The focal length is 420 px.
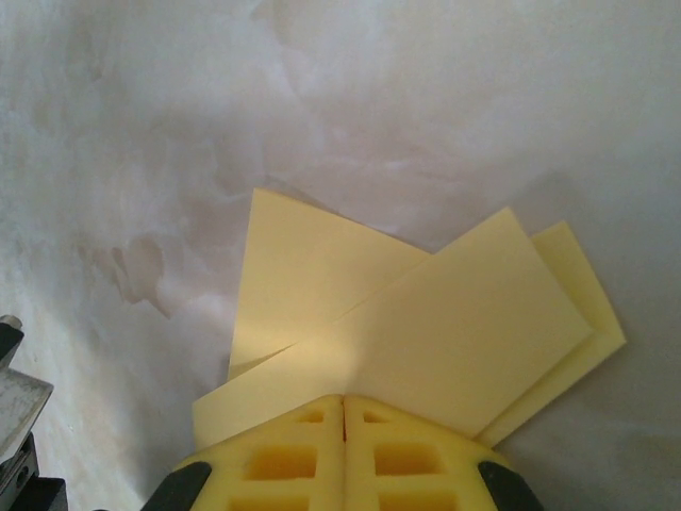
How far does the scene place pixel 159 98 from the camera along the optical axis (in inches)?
5.18

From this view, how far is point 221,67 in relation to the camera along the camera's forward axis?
0.111 meters

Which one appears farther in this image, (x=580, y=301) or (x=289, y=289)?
(x=289, y=289)

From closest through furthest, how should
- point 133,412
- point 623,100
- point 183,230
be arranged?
point 623,100 < point 183,230 < point 133,412

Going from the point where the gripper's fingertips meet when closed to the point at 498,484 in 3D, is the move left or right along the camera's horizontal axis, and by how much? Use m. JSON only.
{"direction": "right", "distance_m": 0.022}

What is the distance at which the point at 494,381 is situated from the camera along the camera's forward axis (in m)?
0.072

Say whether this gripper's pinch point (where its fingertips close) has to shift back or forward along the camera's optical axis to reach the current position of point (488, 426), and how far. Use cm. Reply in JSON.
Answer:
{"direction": "back", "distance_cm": 1.9}

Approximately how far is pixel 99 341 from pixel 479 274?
175mm

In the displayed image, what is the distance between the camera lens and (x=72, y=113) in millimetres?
176

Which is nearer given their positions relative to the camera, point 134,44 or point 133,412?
point 134,44

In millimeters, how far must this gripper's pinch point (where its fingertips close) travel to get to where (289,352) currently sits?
21

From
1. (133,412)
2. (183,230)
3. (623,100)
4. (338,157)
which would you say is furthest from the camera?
(133,412)

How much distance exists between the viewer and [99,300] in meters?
0.178

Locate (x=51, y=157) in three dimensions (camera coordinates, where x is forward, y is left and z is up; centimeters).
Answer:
(19.7, 13.8, 4.9)

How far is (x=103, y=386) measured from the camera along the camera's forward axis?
18.6 cm

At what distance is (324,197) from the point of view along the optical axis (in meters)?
0.093

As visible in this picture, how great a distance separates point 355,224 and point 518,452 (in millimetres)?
52

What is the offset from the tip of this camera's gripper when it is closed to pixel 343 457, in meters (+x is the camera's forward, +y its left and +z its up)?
(-0.028, 0.000, 0.004)

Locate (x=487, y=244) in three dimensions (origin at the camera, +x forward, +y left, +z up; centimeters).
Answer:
(7.0, -2.5, 0.3)

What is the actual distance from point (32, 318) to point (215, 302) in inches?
7.47

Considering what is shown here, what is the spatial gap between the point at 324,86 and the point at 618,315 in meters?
0.070

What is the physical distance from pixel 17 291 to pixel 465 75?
29.7 cm

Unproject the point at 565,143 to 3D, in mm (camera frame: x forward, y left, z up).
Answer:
(62, -34, 18)

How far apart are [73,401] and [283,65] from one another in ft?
0.682

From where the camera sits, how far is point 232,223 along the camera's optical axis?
115 mm

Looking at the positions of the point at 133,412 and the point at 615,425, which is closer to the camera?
the point at 615,425

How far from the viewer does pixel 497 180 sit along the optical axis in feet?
0.227
